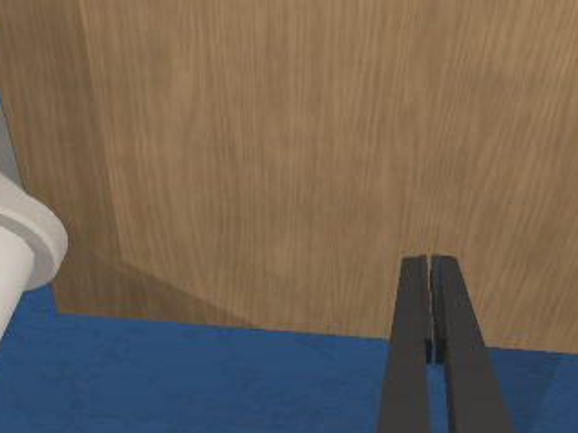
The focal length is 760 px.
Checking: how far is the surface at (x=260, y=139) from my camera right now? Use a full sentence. The z-distance from the camera to the surface at (x=260, y=139) is 470 millimeters.
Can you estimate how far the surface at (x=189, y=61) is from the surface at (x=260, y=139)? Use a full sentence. As the crow flies, the surface at (x=260, y=139) to the surface at (x=189, y=61) is 67 millimeters.
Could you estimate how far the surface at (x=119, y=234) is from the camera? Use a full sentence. The surface at (x=119, y=234) lies at roughly 546 millimeters from the camera.
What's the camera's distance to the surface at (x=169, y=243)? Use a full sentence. From where the picture was taken, the surface at (x=169, y=243) is about 548 millimeters away.
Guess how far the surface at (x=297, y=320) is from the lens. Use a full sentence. The surface at (x=297, y=320) appears at a camera distance of 597 millimeters.
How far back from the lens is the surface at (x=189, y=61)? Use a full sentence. From where the picture was taken, the surface at (x=189, y=61) is about 434 millimeters away.
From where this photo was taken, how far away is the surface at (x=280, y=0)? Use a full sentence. The surface at (x=280, y=0) appears at a camera distance of 399 millimeters.
